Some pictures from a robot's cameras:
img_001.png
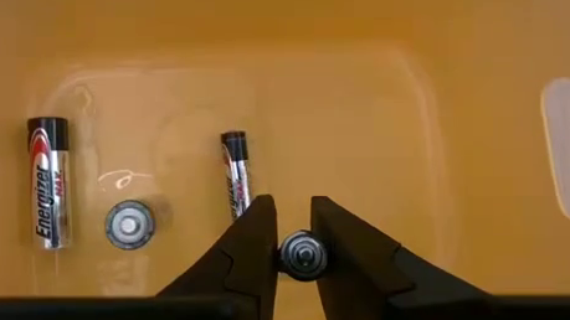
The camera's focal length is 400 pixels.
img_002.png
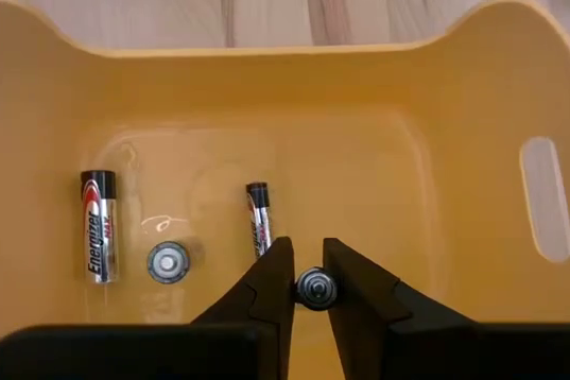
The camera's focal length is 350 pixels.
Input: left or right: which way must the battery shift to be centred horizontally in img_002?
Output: right
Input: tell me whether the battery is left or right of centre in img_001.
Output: left
